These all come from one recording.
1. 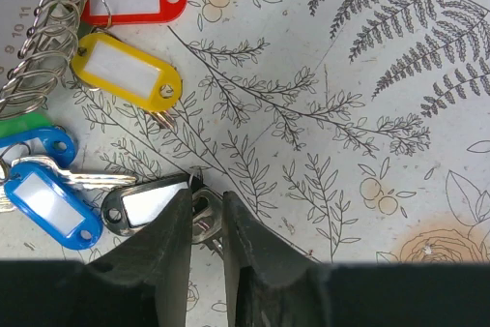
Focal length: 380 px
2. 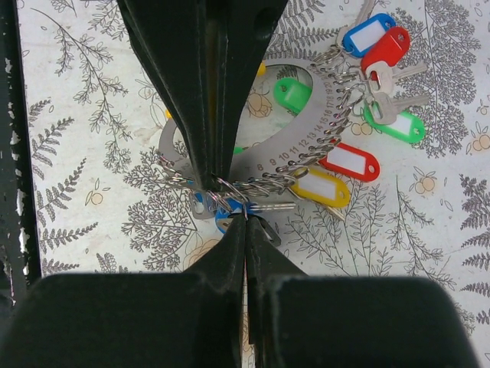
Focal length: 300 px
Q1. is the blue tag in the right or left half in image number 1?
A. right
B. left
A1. B. left

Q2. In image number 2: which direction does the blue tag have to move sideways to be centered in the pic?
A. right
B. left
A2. B. left

